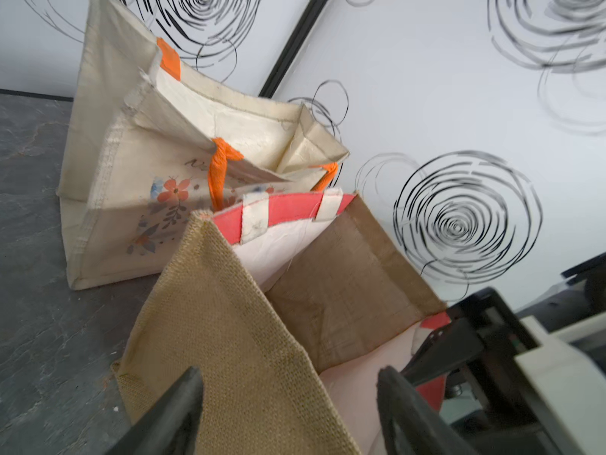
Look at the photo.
fingertip plane to the bag at pixel [161, 127]	0.160 meters.
alignment offset from the gripper axis to the bag at pixel [161, 127]	0.107 meters to the left, 0.064 meters up.
